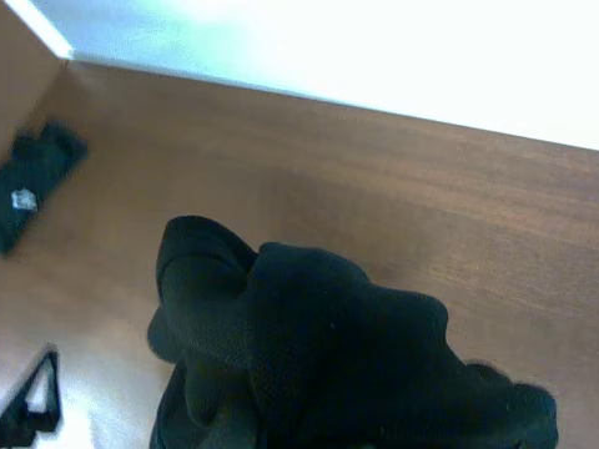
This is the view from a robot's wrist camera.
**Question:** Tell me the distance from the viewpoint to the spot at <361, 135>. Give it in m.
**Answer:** 0.663 m

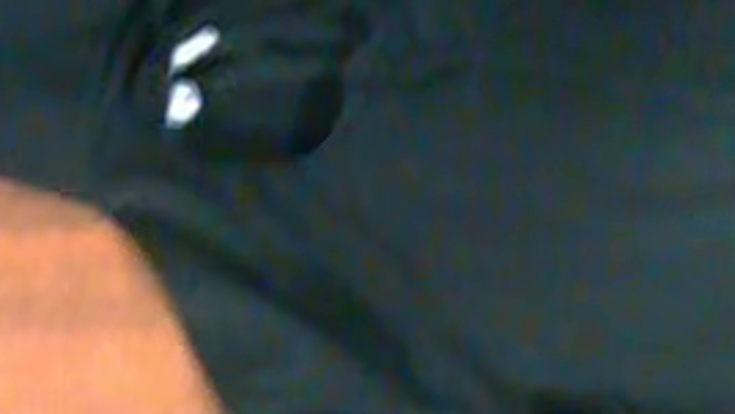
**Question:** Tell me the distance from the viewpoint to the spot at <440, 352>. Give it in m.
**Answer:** 0.413 m

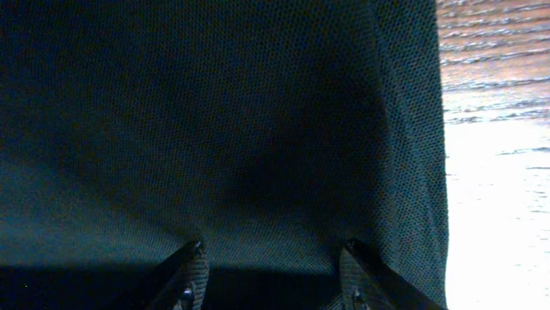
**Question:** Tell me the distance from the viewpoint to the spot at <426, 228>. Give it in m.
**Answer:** 0.086 m

